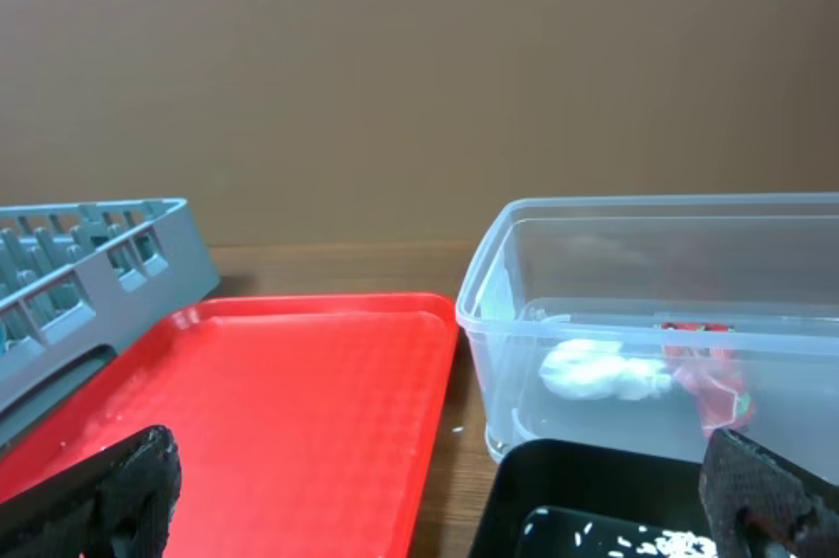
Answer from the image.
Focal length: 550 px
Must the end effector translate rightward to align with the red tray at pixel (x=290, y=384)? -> no
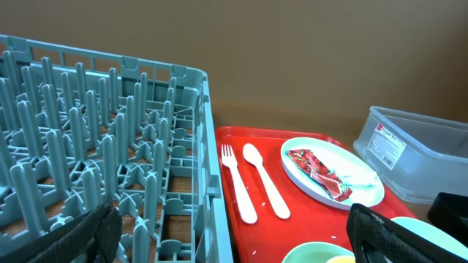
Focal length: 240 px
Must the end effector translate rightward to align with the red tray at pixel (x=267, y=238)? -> yes
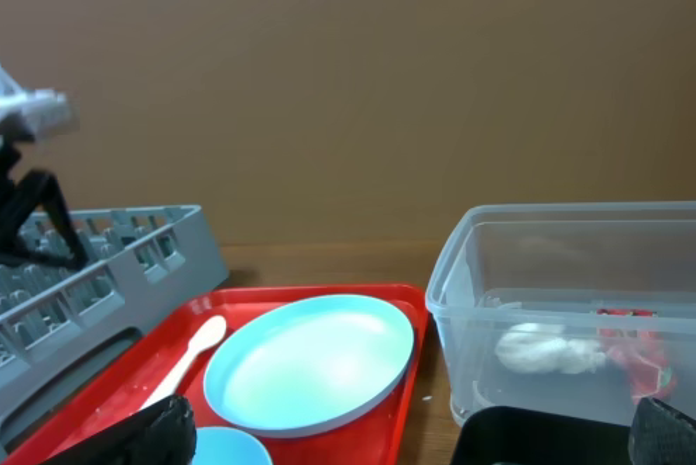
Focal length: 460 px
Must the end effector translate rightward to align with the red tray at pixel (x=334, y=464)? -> no
